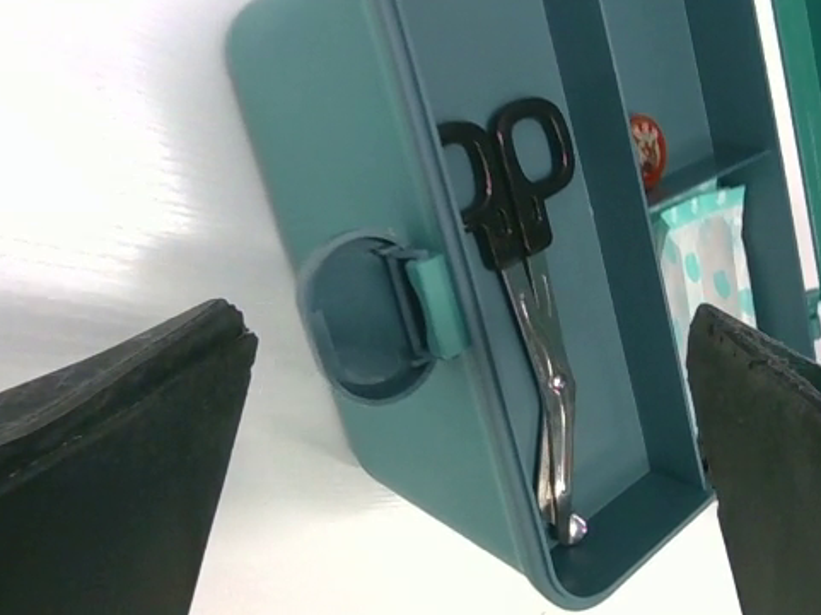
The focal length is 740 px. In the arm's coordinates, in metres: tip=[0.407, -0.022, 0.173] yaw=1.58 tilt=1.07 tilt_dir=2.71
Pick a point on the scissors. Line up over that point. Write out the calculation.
Scissors: at (506, 217)
Where the gripper would land: (337, 297)
Offset right in the picture: about 0.055 m
Offset up in the picture: about 0.022 m
Picture right, in the arm's axes = (cos(yaw), sin(yaw)) = (cos(1.58), sin(1.58)) = (-0.009, 1.000)
Picture up, in the arm's axes = (-sin(yaw), cos(yaw)) = (-1.000, -0.009)
Move = offset right * picture right + offset up * picture up = 0.055 * (-0.009, 1.000) + 0.022 * (-1.000, -0.009) = (-0.022, 0.055) m
New position = tip + move = (0.407, -0.022) + (-0.022, 0.055) = (0.385, 0.033) m
Length of the move = sqrt((-0.022)^2 + 0.055^2) = 0.059 m
Lined up to begin with (within 0.02 m)? 0.059 >= 0.02, so no
